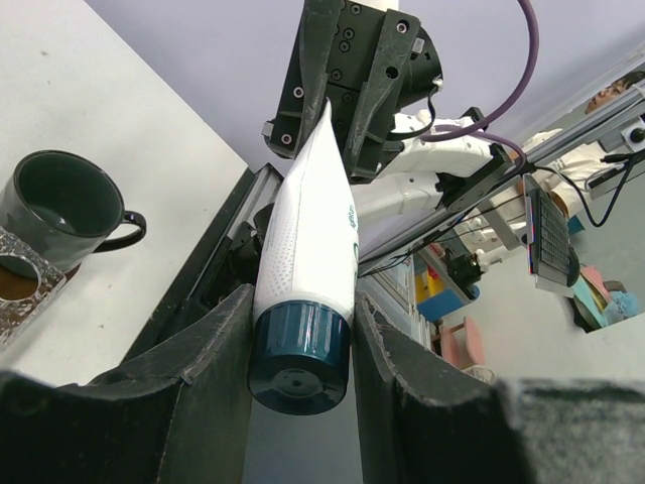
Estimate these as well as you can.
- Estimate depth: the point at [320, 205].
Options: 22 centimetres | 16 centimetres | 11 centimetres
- 16 centimetres
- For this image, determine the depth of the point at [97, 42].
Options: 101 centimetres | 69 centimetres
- 69 centimetres
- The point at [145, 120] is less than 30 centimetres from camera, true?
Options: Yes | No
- No
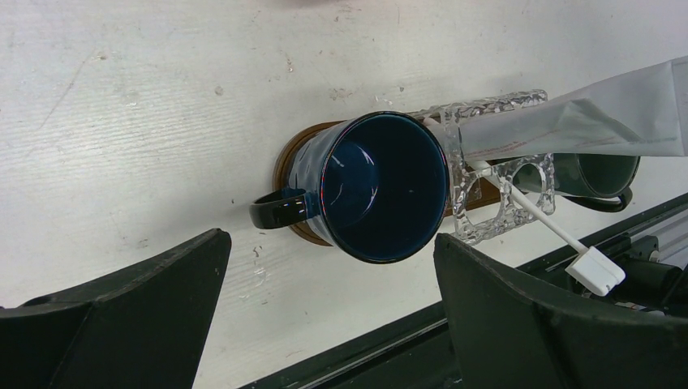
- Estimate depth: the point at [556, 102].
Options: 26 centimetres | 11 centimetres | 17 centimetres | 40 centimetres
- 17 centimetres
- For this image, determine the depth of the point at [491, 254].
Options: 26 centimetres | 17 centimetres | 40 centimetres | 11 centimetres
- 40 centimetres
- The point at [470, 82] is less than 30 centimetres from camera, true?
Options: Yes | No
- No
